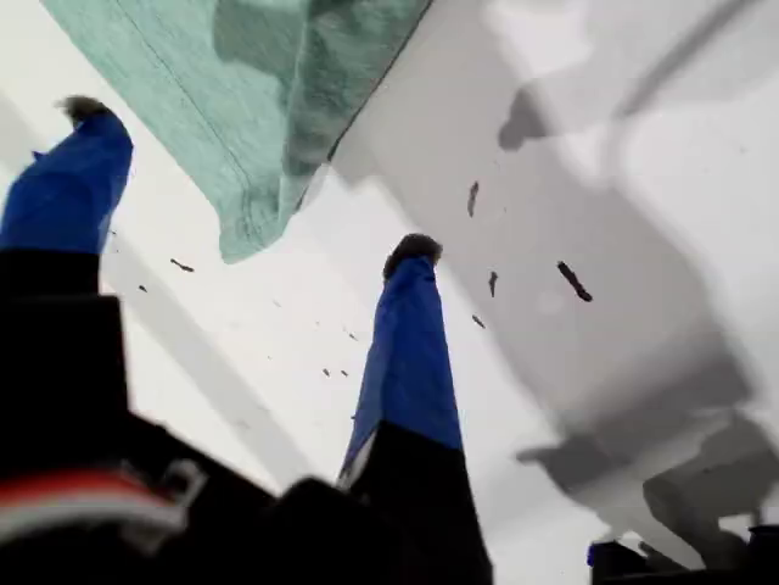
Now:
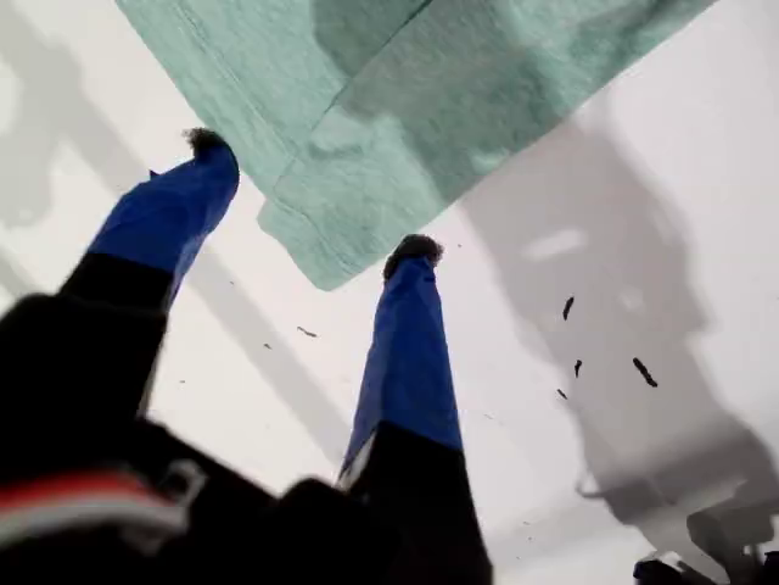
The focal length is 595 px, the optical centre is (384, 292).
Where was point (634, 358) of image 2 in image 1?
[559, 262]
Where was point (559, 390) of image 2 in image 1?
[474, 317]
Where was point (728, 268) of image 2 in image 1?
[666, 116]
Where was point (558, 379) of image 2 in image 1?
[471, 301]
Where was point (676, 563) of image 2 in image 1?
[637, 545]
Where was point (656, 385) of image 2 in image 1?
[590, 300]
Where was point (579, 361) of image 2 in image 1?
[494, 273]
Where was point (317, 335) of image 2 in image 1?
[193, 269]
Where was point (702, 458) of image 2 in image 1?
[656, 401]
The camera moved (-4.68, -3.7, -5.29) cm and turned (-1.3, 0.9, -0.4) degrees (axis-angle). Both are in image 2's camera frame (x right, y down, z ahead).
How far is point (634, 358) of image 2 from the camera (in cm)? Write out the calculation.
In image 1: (559, 262)
Lens distortion: small
Without the rotation = (559, 262) rotated by (1.3, -0.9, 0.4) degrees = (549, 250)
Shift in y = 250 - 358 = -108 px
Pixels from centre = 250 - 292 = -42 px
Depth = (focal length * move down - pixels from centre * move ahead) / shift = (595 * (-3.7) - (-42) * (-5.29)) / (-108) = (-2201.5 - 222.18) / (-108) = -2423.68 / (-108) = 22.4 cm
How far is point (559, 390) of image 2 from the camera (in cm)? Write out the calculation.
In image 1: (474, 317)
Lens distortion: small
Without the rotation = (474, 317) rotated by (1.3, -0.9, 0.4) degrees = (464, 304)
Shift in x = 464 - 559 = -95 px
Pixels from centre = 464 - 384 = 80 px
Depth = (focal length * move right - pixels from centre * move ahead) / shift = (595 * (-4.68) - 80 * (-5.29)) / (-95) = (-2784.6 - (-423.2)) / (-95) = -2361.4 / (-95) = 24.9 cm
